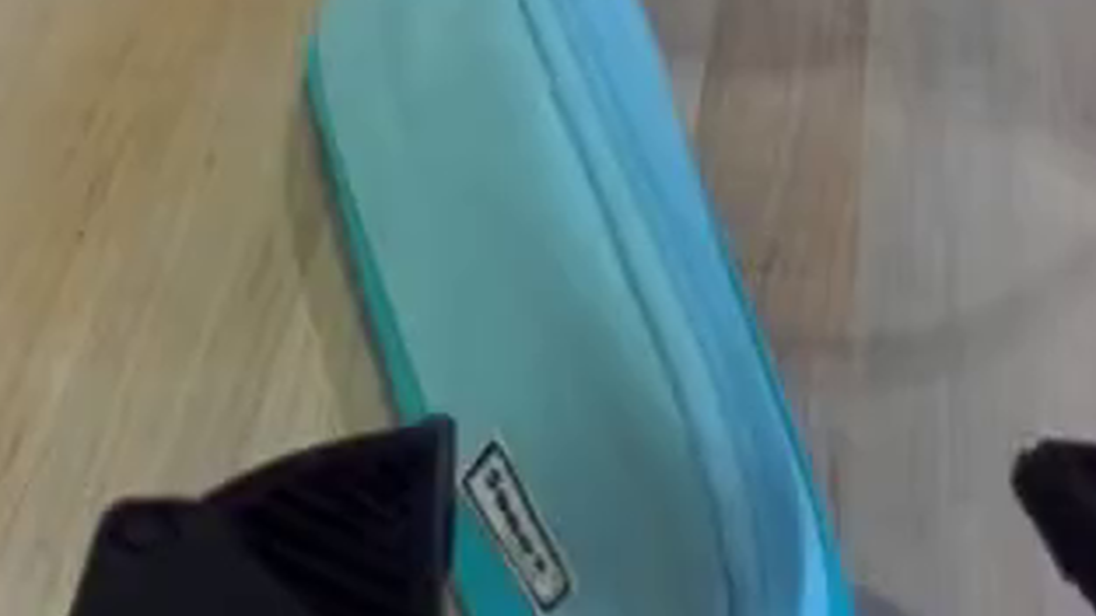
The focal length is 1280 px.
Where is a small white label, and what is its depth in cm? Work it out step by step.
Location: (495, 491)
Opposite edges: (476, 457), (557, 604)
Size in pixels = √((557 − 476)² + (604 − 457)²) = 168 px
Physical size ≈ 3.4 cm
Depth = focal length × physical size / size in pixels = 1280 × 3.4 / 168 = 25.9 cm
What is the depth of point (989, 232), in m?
0.337
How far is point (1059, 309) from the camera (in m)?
0.326
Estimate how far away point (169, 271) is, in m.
0.318
